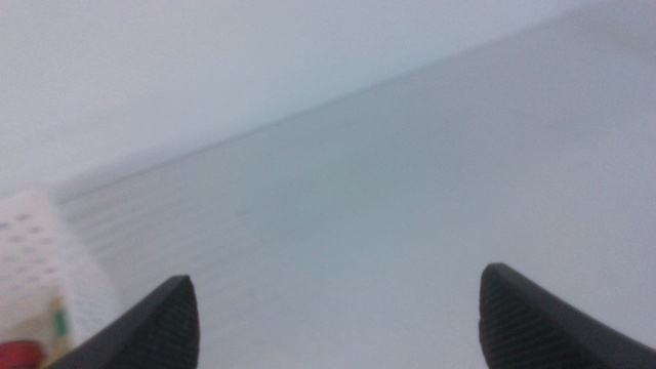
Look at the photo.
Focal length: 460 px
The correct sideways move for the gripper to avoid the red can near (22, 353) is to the right.
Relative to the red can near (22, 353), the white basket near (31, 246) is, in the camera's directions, 0 centimetres right, 8 centimetres up and 1 centimetre forward.
